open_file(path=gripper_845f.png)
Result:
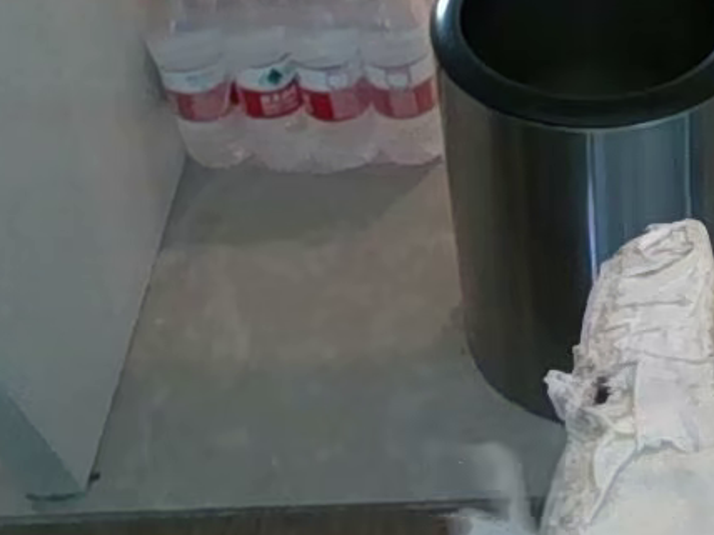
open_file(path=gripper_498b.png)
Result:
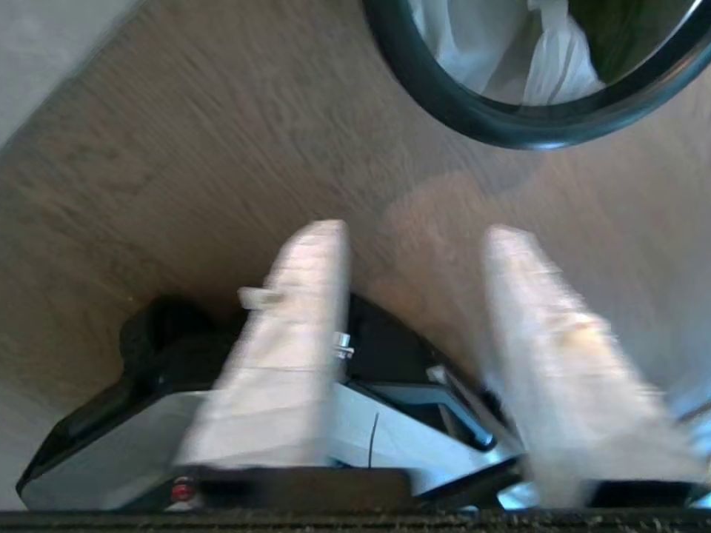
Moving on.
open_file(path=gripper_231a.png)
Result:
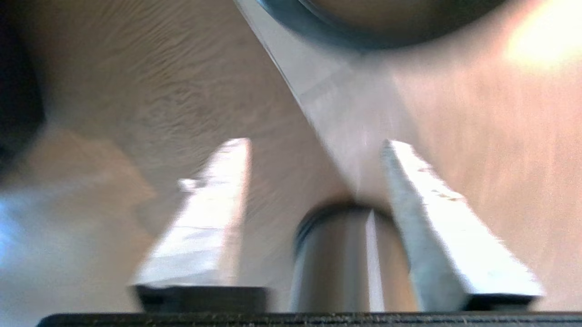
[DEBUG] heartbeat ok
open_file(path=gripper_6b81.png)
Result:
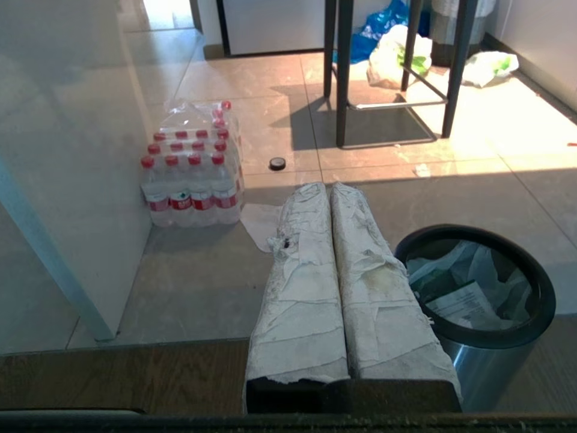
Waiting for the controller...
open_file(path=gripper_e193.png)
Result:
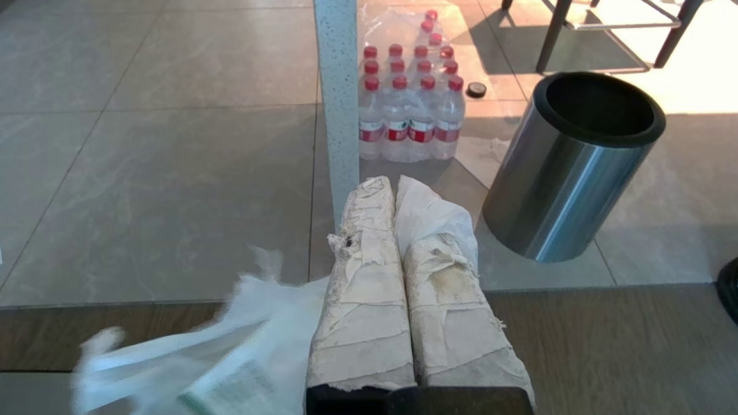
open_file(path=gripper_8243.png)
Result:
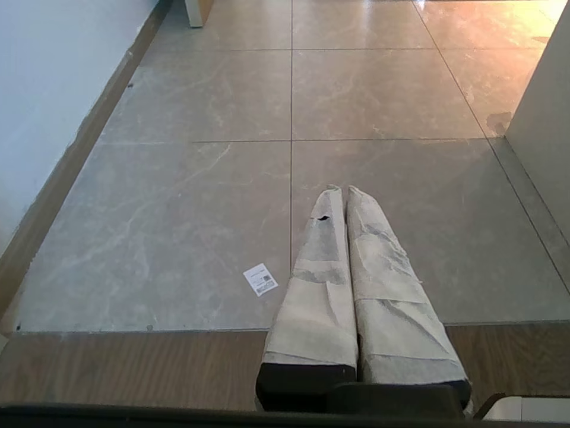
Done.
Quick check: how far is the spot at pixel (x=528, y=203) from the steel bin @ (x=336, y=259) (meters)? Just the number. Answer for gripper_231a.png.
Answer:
0.368
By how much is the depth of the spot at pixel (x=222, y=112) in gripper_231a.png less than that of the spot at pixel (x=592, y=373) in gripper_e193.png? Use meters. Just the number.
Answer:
0.196
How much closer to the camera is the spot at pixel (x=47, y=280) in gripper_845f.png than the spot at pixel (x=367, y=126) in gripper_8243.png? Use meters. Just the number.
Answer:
0.385
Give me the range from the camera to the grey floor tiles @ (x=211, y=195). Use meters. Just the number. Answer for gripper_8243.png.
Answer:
1.064
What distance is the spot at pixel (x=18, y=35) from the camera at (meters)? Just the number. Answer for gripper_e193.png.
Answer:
1.454
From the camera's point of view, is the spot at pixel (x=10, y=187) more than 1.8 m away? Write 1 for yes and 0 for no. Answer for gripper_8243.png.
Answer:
0
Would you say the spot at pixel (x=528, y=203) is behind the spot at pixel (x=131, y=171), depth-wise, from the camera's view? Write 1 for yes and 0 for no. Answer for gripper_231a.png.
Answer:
0
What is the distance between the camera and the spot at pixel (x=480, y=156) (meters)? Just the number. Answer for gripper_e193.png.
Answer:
1.078
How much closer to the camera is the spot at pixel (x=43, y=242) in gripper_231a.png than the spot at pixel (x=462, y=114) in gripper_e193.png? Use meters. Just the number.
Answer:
0.227
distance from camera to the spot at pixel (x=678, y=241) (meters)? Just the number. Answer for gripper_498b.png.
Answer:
0.741
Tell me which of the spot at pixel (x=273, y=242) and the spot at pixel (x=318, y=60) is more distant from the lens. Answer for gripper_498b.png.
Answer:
spot at pixel (x=273, y=242)
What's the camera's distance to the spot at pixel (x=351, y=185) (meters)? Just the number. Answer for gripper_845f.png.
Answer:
1.080
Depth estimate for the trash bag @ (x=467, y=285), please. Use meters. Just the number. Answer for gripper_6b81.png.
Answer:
0.621
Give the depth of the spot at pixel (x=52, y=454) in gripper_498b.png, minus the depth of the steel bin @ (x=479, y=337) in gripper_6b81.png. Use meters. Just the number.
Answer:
0.075
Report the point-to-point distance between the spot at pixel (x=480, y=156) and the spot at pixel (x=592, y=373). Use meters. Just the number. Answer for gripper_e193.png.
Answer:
0.557
